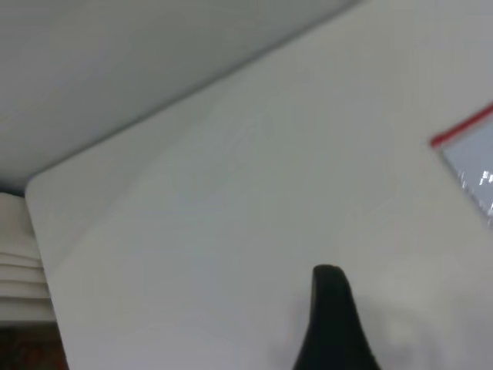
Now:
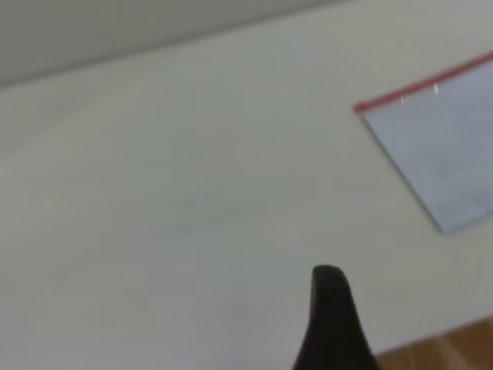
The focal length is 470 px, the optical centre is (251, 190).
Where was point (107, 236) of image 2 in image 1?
[190, 337]
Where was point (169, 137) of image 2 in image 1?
[231, 218]
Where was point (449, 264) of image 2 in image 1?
out of view
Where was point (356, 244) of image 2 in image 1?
[448, 327]
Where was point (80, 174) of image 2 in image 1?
[152, 271]
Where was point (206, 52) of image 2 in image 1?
[252, 108]
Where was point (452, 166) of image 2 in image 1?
out of view
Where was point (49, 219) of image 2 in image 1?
[133, 324]
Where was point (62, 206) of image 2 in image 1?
[142, 309]
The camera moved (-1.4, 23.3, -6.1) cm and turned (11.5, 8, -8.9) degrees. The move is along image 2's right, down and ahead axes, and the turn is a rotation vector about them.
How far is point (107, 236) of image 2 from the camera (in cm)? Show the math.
Same point in image 1: (190, 337)
Lens distortion: small
Corrected for the turn = (190, 337) rotated by (-11.5, -8, 8.9) degrees = (80, 437)
Disparity in y = 437 - 236 = 201 px
Pixels from centre = 437 - 190 = 247 px
Depth = (focal length * move down - pixels from centre * move ahead) / disparity = (470 * 23.3 - 247 * (-6.1)) / 201 = (10951 - (-1506.7)) / 201 = 12457.7 / 201 = 62.0 cm
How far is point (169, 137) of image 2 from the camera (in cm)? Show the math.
Same point in image 1: (231, 218)
Lens distortion: small
Corrected for the turn = (231, 218) rotated by (-11.5, -8, 8.9) degrees = (151, 307)
Disparity in y = 307 - 137 = 170 px
Pixels from centre = 307 - 190 = 117 px
Depth = (focal length * move down - pixels from centre * move ahead) / disparity = (470 * 23.3 - 117 * (-6.1)) / 170 = (10951 - (-713.7)) / 170 = 11664.7 / 170 = 68.6 cm
